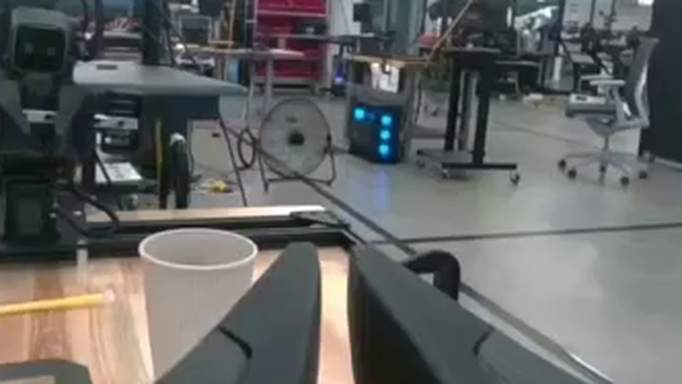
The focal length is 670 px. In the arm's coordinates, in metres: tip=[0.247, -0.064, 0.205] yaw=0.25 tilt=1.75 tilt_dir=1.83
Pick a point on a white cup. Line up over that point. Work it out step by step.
White cup: at (190, 300)
Where the gripper would land: below the image
Offset right in the image ≈ -0.056 m
Offset up in the image ≈ 0.306 m
Image right, in the arm's axes = (cos(yaw), sin(yaw)) = (cos(0.25), sin(0.25)) = (0.969, 0.247)
Image up, in the arm's axes = (-sin(yaw), cos(yaw)) = (-0.247, 0.969)
Move = offset right × image right + offset up × image up = -0.056 × (0.969, 0.247) + 0.306 × (-0.247, 0.969) = (-0.130, 0.283) m
Target = tip + move = (0.247, -0.064) + (-0.130, 0.283) = (0.117, 0.219) m
Distance to move = √((-0.130)² + 0.283²) = 0.311 m
Lined up already (within 0.02 m)? 0.311 ≥ 0.02, so no
